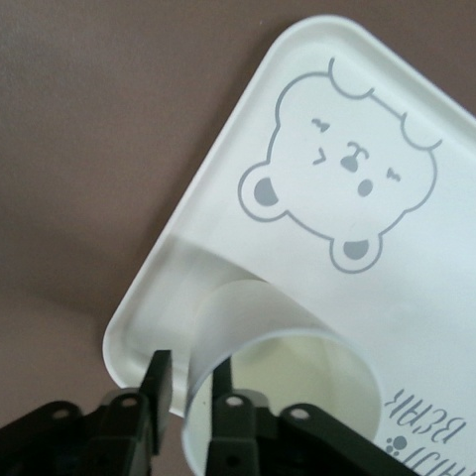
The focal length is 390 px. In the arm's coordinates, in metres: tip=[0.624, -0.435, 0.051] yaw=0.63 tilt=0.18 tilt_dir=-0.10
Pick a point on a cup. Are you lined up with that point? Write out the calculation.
Cup: pixel (292, 373)
Spot straight below the gripper: (191, 387)
Gap right in the image ~ 0.055 m
Gap up in the image ~ -0.015 m (measured parallel to the ground, though from here the point appears above the landing spot)
Image right, in the arm's axes = (cos(yaw), sin(yaw)) = (cos(0.63), sin(0.63)) = (0.808, 0.589)
Image up, in the arm's axes = (-sin(yaw), cos(yaw)) = (-0.589, 0.808)
Move = gap right * image right + gap up * image up = 0.055 * (0.808, 0.589) + (-0.015) * (-0.589, 0.808) = (0.053, 0.020) m
Target = tip + move = (0.624, -0.435) + (0.053, 0.020) = (0.677, -0.415) m
Length of the move = sqrt(0.053**2 + 0.020**2) = 0.057 m
Lined up (within 0.02 m)? 0.057 >= 0.02, so no
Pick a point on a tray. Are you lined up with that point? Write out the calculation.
Tray: pixel (450, 297)
Spot straight below the gripper: (191, 387)
Gap right in the image ~ 0.161 m
Gap up in the image ~ 0.012 m
Image right, in the arm's axes = (cos(yaw), sin(yaw)) = (cos(0.63), sin(0.63)) = (0.808, 0.589)
Image up, in the arm's axes = (-sin(yaw), cos(yaw)) = (-0.589, 0.808)
Move = gap right * image right + gap up * image up = 0.161 * (0.808, 0.589) + 0.012 * (-0.589, 0.808) = (0.123, 0.105) m
Target = tip + move = (0.624, -0.435) + (0.123, 0.105) = (0.747, -0.330) m
Length of the move = sqrt(0.123**2 + 0.105**2) = 0.162 m
Lined up (within 0.02 m)? 0.162 >= 0.02, so no
